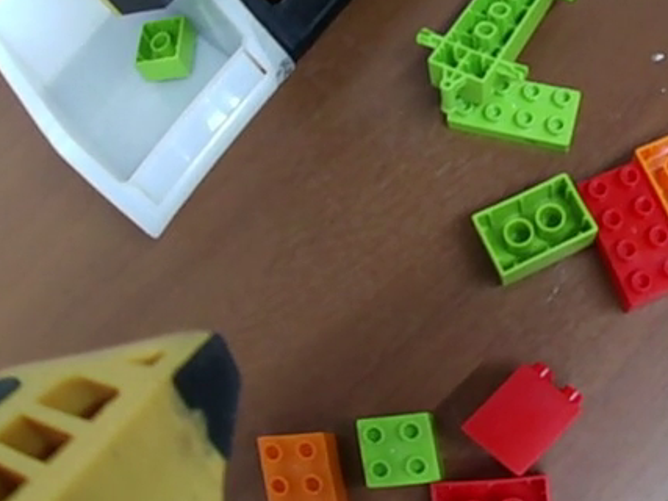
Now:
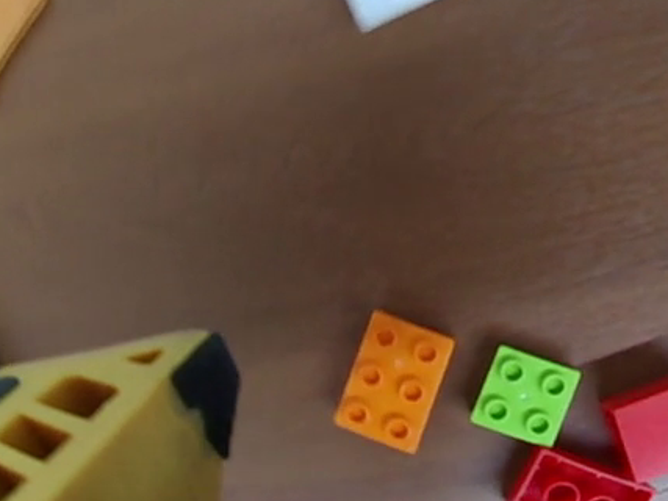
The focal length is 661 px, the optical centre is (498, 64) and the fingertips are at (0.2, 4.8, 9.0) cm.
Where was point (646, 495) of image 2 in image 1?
[542, 482]
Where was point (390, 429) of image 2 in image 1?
out of view
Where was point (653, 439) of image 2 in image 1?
[509, 435]
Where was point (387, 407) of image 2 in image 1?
out of view
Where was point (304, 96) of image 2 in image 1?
[144, 307]
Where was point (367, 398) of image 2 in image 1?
out of view
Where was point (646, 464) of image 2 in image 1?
[516, 457]
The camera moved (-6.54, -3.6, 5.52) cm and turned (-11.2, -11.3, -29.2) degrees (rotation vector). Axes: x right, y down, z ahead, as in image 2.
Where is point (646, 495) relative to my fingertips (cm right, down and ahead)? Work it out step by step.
Match in image 1: (542, 482)
Lens distortion: too large to triangulate
Estimated depth ≈ 19.7 cm
Right of the camera ≈ 5.5 cm
Down from the camera ≈ 15.9 cm
Offset = (right, down, depth) - fingertips = (5.5, 15.9, 19.7) - (0.2, 4.8, 9.0) = (5.3, 11.1, 10.7) cm
Between the fingers? no
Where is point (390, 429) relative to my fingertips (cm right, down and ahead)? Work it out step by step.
Match in image 1: out of view, so can't triangulate
Estimated depth ≈ 20.9 cm
Right of the camera ≈ -4.0 cm
Down from the camera ≈ 13.3 cm
Offset = (right, down, depth) - fingertips = (-4.0, 13.3, 20.9) - (0.2, 4.8, 9.0) = (-4.2, 8.5, 11.9) cm
Between the fingers? no
